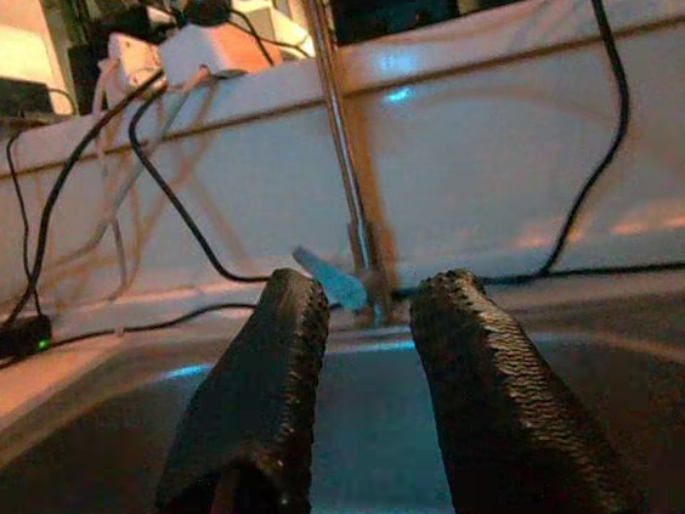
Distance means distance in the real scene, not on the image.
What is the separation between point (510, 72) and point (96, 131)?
1.163 ft

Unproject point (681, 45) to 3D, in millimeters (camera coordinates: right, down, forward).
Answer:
(240, -149, 347)

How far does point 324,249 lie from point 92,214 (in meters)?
0.247

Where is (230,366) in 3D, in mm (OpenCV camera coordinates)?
(-17, 16, 74)

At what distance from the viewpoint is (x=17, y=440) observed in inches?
13.82

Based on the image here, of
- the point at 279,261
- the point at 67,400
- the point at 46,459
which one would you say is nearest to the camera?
the point at 46,459

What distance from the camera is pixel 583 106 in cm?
37.3

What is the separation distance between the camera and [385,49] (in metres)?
0.379

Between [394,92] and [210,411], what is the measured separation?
0.372 meters

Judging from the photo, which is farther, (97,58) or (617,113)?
(97,58)

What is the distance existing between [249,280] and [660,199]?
0.341 metres

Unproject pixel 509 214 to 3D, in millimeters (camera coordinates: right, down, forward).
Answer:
(141, -36, 417)

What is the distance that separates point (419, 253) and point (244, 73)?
0.716 ft

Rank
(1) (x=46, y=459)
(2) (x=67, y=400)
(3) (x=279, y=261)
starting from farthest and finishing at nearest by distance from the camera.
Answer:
(3) (x=279, y=261)
(2) (x=67, y=400)
(1) (x=46, y=459)

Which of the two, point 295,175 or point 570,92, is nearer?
point 570,92

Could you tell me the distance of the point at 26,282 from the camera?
0.545 m

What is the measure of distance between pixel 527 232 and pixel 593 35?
0.510 ft

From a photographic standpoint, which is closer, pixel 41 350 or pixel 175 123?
pixel 175 123

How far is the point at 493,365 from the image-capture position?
72mm

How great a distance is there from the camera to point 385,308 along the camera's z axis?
41.5cm

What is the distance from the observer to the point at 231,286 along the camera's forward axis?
50.0 centimetres

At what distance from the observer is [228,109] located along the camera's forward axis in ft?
1.386

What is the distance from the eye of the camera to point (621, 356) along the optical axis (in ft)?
1.010
